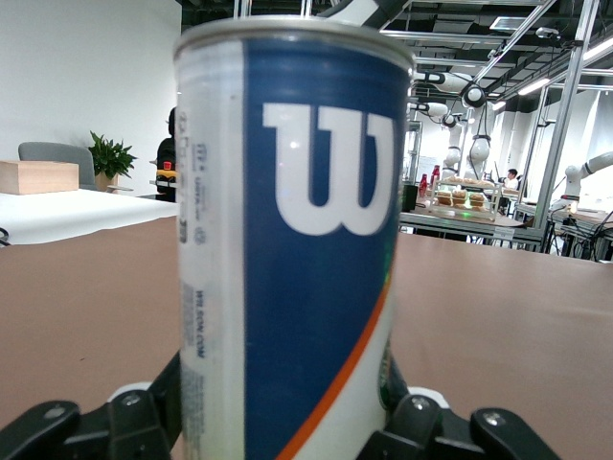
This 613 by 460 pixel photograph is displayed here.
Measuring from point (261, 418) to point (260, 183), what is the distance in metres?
0.056

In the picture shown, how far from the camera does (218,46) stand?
7.8 cm

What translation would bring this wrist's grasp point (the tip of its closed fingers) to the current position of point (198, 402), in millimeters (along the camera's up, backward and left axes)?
(20, 70, 18)

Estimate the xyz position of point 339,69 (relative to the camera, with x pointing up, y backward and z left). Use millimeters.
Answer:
(35, -79, -6)

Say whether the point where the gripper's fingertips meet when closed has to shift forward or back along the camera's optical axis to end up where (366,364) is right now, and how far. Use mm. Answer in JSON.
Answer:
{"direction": "back", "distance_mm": 68}

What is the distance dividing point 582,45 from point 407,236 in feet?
3.536

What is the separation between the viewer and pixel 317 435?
0.092 m

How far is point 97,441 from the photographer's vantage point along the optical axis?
0.321ft

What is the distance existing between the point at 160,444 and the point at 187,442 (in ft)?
0.056

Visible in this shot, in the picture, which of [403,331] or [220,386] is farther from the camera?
[403,331]

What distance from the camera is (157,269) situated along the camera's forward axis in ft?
1.817

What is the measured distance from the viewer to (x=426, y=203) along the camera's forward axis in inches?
81.66

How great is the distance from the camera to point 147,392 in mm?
117

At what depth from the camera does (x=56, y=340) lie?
1.096 feet

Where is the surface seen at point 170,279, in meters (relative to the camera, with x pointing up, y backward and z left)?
(-0.064, -0.523, 0.197)

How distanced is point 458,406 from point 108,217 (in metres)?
0.880

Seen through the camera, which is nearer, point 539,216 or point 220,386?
point 220,386

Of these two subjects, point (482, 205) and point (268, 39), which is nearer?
point (268, 39)

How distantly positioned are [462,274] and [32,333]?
0.678m

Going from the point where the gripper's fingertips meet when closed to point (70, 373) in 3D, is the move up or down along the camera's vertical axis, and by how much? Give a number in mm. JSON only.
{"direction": "down", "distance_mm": 48}

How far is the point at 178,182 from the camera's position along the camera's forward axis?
0.090m

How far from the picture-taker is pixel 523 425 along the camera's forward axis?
9.8 cm

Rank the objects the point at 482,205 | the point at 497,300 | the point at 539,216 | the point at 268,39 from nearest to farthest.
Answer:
the point at 268,39 < the point at 497,300 < the point at 539,216 < the point at 482,205

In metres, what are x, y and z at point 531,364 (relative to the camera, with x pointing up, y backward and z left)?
(-0.139, -0.392, -0.236)

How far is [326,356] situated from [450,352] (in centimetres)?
36.1

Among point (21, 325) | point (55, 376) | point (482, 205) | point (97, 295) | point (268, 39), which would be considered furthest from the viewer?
point (482, 205)

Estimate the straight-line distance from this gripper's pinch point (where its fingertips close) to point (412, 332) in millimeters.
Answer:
312
